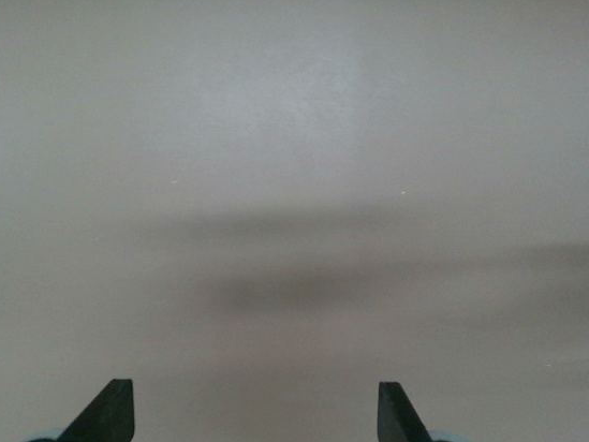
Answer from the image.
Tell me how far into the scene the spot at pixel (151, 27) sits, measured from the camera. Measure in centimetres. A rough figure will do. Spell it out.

forty-six centimetres

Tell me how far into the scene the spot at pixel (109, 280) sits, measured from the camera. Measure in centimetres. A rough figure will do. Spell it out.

fifty-two centimetres

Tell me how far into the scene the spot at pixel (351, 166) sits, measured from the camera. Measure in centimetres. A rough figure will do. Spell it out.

fifty centimetres

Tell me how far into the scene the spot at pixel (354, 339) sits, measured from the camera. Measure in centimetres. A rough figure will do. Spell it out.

fifty-four centimetres

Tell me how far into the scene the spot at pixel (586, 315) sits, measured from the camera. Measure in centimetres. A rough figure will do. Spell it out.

fifty-four centimetres

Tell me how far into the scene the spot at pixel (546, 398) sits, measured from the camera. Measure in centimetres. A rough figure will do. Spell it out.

fifty-six centimetres

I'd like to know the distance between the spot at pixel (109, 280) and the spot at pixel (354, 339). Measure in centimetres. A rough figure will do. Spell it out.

thirty-two centimetres

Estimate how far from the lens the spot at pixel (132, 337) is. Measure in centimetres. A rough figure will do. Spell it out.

fifty-three centimetres

